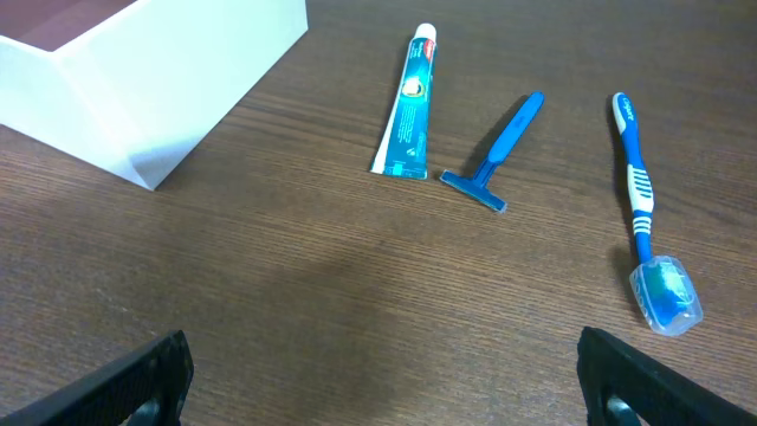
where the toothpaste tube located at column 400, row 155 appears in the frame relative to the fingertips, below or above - Above
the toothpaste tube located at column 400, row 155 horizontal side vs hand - Right
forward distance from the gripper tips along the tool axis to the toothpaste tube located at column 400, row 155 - 163 millimeters
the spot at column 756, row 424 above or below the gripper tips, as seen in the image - Below
